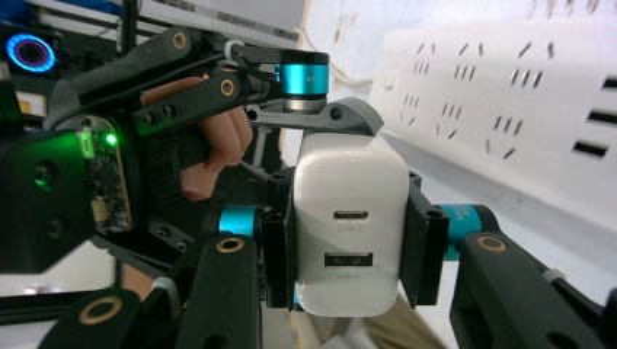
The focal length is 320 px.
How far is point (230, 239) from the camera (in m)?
0.07
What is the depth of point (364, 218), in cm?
8.4
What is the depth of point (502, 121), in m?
0.17
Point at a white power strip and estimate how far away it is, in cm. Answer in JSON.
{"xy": [494, 93], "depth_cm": 18.0}
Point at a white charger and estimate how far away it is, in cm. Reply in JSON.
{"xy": [352, 175], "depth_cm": 8.1}
